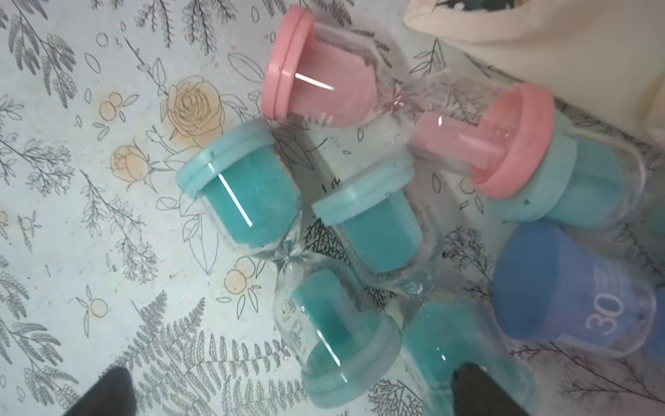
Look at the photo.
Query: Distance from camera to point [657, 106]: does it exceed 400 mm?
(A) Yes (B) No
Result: (B)
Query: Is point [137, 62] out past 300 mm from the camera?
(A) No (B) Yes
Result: (A)
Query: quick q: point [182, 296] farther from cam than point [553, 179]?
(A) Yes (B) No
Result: (A)
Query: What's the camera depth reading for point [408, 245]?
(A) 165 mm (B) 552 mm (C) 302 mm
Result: (A)
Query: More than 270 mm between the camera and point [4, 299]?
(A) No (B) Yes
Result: (A)
